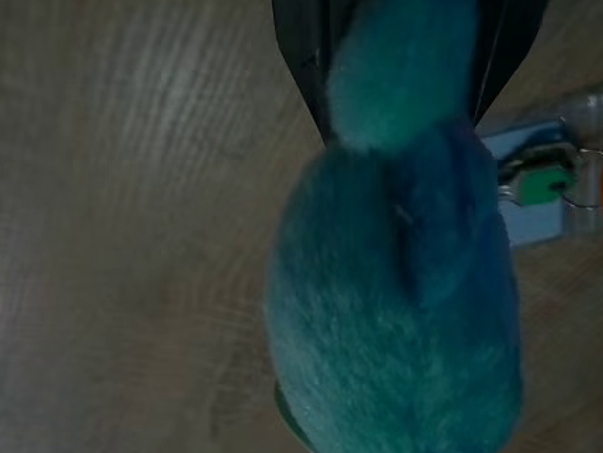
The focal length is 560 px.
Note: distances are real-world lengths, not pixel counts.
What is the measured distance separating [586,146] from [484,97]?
11.8 cm

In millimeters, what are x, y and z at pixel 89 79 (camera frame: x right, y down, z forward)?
(-56, -39, 153)

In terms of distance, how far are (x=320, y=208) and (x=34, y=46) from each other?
0.11m

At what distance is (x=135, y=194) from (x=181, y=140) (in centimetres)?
2.7

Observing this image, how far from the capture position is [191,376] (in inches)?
10.15

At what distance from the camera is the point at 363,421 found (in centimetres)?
7.9

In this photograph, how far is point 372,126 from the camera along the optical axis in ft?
0.22

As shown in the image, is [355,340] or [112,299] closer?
[355,340]

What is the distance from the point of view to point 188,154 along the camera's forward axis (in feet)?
0.56

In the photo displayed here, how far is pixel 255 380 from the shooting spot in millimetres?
262

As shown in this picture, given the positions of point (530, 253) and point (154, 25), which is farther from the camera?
point (530, 253)

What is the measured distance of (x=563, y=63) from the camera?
0.509ft

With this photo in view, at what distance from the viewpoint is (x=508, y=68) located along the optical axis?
75 mm

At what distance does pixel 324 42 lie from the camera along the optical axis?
6.9cm

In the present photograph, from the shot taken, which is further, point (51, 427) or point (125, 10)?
point (51, 427)

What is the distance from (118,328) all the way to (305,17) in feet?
0.62

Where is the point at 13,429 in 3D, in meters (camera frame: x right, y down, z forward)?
(-0.146, 0.104, 0.290)

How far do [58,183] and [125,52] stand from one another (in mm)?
52

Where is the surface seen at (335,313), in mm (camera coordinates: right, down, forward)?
(5, 11, 73)

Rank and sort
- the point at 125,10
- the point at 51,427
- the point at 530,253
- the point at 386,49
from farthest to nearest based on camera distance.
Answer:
the point at 51,427 → the point at 530,253 → the point at 125,10 → the point at 386,49

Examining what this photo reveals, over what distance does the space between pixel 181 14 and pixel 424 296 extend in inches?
4.06

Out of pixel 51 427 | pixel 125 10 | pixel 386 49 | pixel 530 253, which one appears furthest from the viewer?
pixel 51 427

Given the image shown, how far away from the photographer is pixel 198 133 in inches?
6.48
